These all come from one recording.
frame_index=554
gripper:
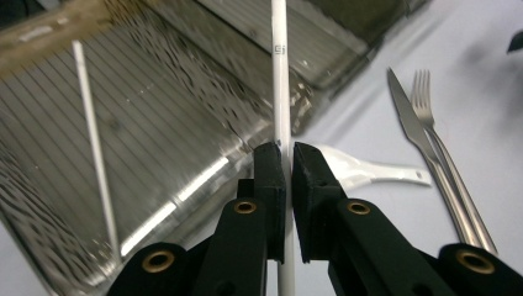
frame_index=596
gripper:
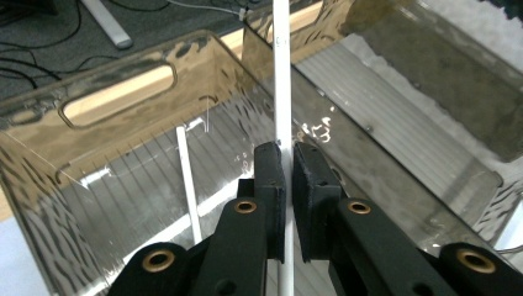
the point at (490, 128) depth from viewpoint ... 27 cm
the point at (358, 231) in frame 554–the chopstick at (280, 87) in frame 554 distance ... 8 cm
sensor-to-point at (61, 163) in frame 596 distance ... 21 cm
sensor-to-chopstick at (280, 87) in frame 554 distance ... 12 cm
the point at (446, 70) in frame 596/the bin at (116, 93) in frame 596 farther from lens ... The point at (446, 70) in frame 596
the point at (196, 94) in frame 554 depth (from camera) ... 26 cm
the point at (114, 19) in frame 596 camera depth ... 123 cm
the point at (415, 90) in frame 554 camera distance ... 31 cm
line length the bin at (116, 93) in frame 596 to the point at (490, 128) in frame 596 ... 35 cm
